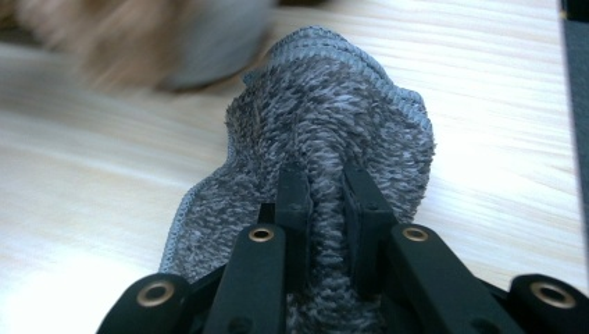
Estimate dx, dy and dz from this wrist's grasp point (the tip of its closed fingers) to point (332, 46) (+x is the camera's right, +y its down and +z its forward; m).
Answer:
(0.006, -0.053, 0.005)

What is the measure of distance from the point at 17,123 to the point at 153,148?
0.318 feet

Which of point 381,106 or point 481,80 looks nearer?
point 381,106

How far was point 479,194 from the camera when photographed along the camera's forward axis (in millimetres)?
165

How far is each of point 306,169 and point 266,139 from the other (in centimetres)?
2.0

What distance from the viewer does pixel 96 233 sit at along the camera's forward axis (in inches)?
6.49

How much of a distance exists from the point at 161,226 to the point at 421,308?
0.482 feet

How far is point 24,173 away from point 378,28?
0.813ft

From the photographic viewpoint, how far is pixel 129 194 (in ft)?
0.568

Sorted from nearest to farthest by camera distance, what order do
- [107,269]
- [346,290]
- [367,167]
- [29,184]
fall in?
[346,290]
[367,167]
[107,269]
[29,184]

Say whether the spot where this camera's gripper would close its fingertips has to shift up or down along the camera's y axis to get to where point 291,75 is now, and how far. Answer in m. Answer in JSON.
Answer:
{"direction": "up", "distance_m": 0.039}

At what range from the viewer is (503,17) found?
0.701 feet

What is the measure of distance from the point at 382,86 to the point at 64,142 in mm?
193

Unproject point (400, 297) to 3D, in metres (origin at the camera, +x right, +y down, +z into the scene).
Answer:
(0.024, 0.029, 0.068)

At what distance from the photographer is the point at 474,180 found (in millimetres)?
169

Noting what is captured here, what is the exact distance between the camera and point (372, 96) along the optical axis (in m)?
0.108

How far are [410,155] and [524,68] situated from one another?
5.92 inches

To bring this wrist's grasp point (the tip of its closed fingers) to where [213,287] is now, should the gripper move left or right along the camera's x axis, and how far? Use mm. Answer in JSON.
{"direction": "left", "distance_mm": 27}

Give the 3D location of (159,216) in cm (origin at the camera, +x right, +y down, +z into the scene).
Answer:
(-7.5, 2.8, 16.7)

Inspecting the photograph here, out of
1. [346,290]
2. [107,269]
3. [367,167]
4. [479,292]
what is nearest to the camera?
[479,292]

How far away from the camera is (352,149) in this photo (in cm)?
9.8

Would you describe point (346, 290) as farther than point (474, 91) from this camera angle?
No

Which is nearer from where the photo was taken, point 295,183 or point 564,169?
point 295,183

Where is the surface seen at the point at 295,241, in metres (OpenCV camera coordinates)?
(0.000, 0.019, 0.076)

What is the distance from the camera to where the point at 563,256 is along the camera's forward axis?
151mm

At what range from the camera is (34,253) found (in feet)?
0.531

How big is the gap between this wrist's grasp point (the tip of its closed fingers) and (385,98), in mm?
42
